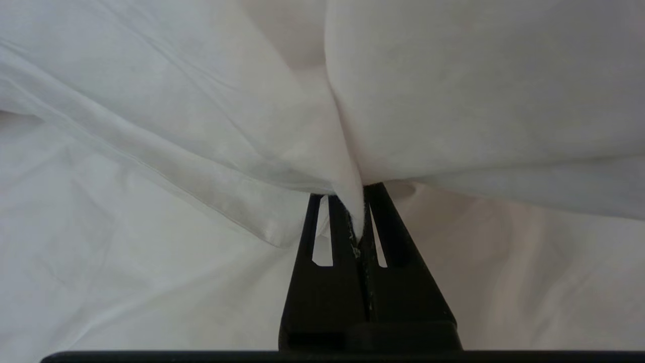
[request] How far away does the spot at <228, 276> sit from the point where this was shot, in cm? Answer in JSON.
[reply] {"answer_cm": 15.5}
[request] How far away does the spot at <114, 204> sit from the point where this was shot, in cm? Answer in JSON.
[reply] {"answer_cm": 17.8}
[request] How far away does the spot at <143, 117> sit from the point where this was shot, in cm? Answer in JSON.
[reply] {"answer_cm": 16.2}
[request] How far away does the spot at <216, 122> sit from the point where this was shot, in cm? Answer in JSON.
[reply] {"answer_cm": 14.8}
[request] How far away does the spot at <107, 207> sit from the point where this was shot, in cm? Answer in JSON.
[reply] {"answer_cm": 17.9}
[request] How far away does the spot at <59, 207> sit from the point where this was shot, in cm? Answer in JSON.
[reply] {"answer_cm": 18.6}
